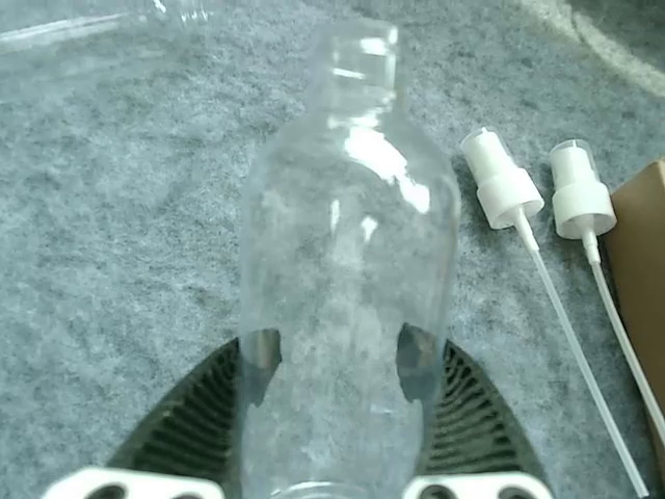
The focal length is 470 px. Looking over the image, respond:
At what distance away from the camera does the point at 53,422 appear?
15.4 centimetres

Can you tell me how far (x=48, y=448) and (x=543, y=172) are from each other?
0.225 metres

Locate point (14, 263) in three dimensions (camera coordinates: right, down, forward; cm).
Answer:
(-12.0, 0.5, 17.0)

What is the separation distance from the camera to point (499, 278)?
0.196 m

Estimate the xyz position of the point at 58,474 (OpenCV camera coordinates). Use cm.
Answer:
(-9.1, 7.1, 14.9)

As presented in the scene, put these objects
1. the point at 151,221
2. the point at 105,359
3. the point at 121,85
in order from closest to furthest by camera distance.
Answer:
the point at 105,359 → the point at 151,221 → the point at 121,85

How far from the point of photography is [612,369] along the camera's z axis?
0.187 metres

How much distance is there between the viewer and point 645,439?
178 millimetres

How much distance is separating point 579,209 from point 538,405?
0.080 metres

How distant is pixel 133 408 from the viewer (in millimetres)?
159

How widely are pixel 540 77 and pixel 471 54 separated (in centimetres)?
3.8

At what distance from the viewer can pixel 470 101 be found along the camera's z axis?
230 mm

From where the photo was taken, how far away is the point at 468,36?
0.246 meters

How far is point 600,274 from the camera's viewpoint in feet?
0.612

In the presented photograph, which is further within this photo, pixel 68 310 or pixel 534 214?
pixel 534 214

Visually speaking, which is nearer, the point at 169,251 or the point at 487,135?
the point at 169,251

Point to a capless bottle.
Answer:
(349, 238)

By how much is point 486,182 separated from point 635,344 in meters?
0.087
